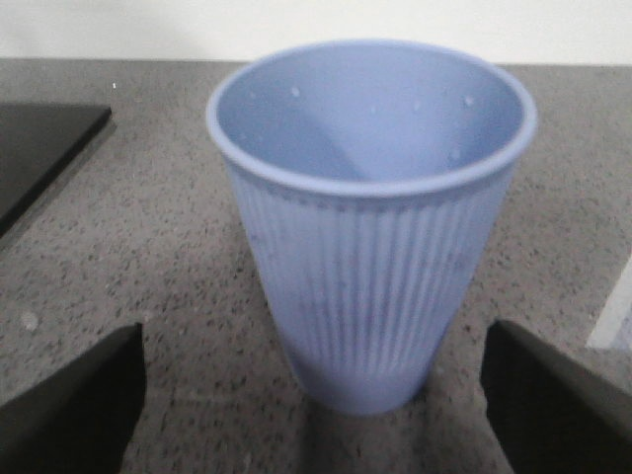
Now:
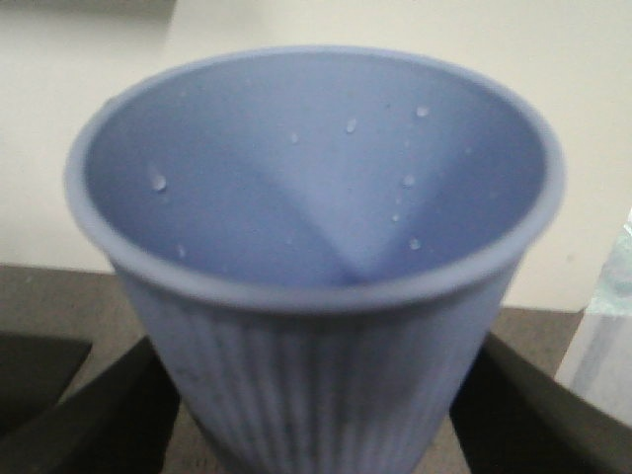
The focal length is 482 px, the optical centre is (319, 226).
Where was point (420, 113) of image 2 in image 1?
moved
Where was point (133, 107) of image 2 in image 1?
moved
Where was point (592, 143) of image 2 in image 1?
out of view
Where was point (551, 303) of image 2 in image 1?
out of view
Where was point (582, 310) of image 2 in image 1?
out of view
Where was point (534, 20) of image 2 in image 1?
out of view
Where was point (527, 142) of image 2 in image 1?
moved
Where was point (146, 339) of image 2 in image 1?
on the gripper
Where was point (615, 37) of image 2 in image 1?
out of view
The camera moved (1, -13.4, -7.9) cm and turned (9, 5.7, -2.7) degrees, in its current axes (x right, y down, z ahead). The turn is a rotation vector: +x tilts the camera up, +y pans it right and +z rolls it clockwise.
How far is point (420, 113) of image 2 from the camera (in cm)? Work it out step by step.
In image 1: it moved, so can't triangulate
Depth ≈ 11.0 cm
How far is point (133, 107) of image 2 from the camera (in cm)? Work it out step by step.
In image 1: it moved, so can't triangulate
Depth ≈ 9.7 cm
